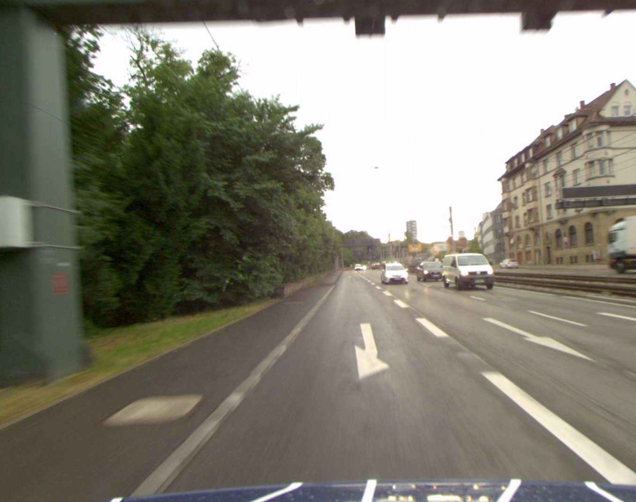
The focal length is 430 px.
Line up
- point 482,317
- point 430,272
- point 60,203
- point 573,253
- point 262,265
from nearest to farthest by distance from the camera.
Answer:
1. point 60,203
2. point 482,317
3. point 262,265
4. point 430,272
5. point 573,253

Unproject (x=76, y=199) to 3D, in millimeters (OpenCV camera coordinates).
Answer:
(-4267, -898, 8365)

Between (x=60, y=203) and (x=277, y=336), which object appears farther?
(x=277, y=336)

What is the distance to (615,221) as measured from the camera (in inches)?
1754

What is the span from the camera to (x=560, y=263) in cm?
5421

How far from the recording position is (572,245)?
51.5 m

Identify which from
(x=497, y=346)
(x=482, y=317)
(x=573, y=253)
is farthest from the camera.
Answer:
(x=573, y=253)

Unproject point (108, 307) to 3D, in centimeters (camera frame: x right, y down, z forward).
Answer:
(-519, 147, 1151)

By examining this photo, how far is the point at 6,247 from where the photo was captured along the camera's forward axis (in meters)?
5.94

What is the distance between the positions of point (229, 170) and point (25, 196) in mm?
11696

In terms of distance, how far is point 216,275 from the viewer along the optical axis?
1634cm

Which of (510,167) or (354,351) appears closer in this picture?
(354,351)

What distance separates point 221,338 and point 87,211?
3.85 m

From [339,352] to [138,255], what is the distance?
760 cm

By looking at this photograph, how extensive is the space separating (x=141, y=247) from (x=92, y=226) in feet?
9.42

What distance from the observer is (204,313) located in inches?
648

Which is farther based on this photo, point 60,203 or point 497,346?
point 497,346

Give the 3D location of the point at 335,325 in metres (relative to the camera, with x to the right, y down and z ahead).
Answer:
(0.55, 2.06, 11.62)

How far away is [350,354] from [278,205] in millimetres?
13665

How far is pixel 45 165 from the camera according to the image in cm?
664

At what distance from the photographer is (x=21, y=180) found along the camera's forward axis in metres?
6.27

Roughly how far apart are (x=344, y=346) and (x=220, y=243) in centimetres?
913

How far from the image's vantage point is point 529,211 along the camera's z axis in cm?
6183
